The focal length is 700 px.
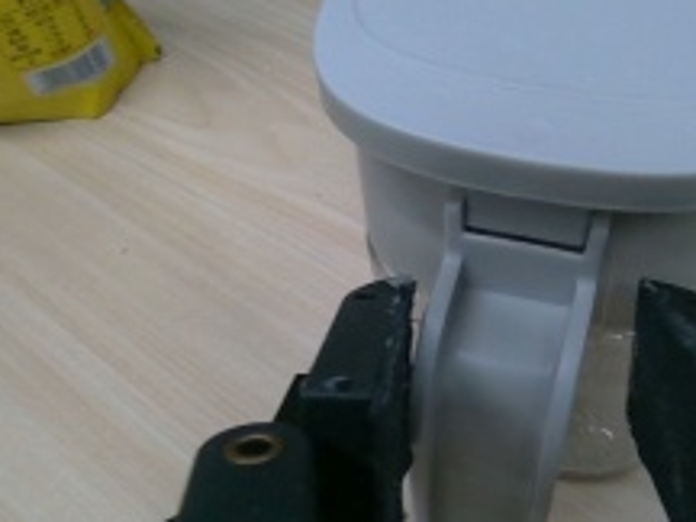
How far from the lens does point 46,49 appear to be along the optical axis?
0.855 ft

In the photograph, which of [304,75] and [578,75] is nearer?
[578,75]

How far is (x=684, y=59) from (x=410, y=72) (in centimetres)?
3.5

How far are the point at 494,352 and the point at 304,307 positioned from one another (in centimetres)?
12.9

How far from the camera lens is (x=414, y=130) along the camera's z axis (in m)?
0.100

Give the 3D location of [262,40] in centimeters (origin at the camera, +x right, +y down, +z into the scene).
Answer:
(-3.5, -9.4, 30.8)

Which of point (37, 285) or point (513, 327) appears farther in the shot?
point (37, 285)

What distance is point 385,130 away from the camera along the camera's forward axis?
10.2 cm

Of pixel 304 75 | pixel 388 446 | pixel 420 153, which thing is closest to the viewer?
pixel 388 446

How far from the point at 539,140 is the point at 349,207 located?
0.161m

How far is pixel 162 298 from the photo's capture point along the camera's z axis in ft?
0.731

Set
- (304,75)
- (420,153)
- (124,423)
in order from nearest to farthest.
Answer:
(420,153)
(124,423)
(304,75)

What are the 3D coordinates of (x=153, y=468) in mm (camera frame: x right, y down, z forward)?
(-49, 53, 187)

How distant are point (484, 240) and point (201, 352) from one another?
0.447 feet

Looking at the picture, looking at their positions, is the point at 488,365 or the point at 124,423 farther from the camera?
the point at 124,423

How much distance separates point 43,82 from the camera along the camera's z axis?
26.8 cm

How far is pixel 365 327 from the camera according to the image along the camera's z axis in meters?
0.086

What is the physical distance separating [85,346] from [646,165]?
180 millimetres

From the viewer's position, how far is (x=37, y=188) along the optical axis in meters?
0.262

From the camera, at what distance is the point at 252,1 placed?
32.9 cm

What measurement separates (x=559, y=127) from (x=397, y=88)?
0.031m

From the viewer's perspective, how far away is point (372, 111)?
0.103 meters

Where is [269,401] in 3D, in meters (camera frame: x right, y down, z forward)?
(-0.021, 0.038, 0.194)
